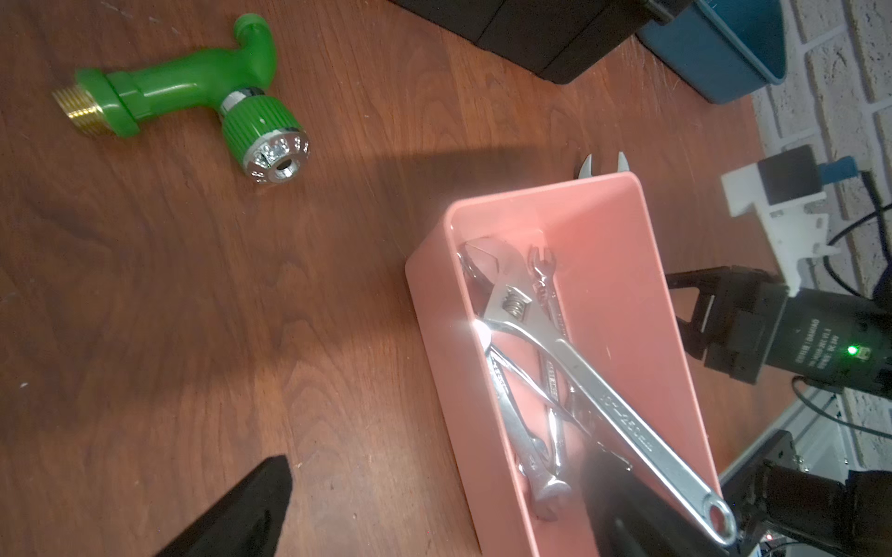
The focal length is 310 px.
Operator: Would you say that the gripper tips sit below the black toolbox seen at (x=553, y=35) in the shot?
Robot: Yes.
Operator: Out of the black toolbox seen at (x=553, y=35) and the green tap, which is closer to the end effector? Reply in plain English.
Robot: The green tap is the closer one.
